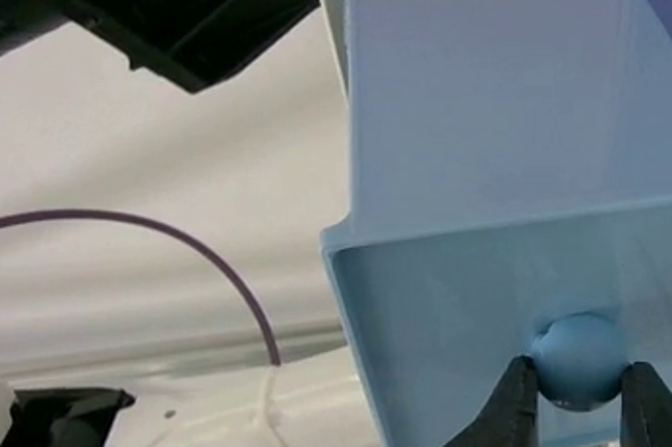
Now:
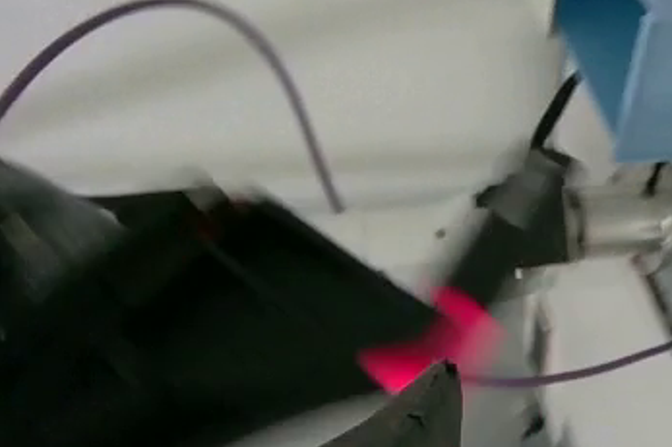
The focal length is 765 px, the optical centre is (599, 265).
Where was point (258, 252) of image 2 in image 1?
out of view
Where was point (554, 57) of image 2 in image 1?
hidden
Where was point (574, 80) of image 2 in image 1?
hidden
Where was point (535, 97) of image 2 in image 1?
hidden
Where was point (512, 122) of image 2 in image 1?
hidden
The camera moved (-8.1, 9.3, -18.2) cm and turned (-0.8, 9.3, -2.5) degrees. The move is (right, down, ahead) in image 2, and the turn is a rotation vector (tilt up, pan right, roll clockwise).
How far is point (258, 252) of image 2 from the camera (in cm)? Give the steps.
In image 1: out of view, so can't triangulate
Estimated depth ≈ 24.5 cm
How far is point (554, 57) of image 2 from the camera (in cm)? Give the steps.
In image 1: hidden, so can't triangulate
Estimated depth ≈ 96.7 cm
